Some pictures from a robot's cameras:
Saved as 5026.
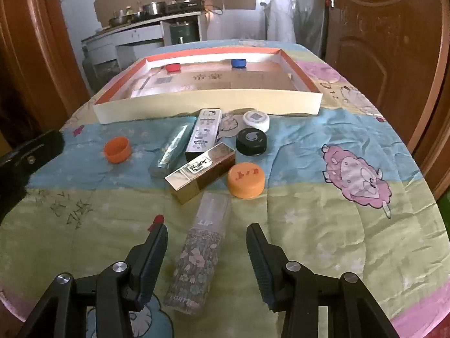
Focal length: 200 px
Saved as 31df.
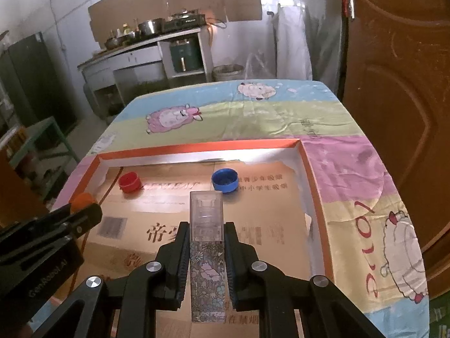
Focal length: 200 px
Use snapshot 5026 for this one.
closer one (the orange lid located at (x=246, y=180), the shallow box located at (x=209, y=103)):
the orange lid
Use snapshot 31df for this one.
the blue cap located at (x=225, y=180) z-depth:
22 centimetres
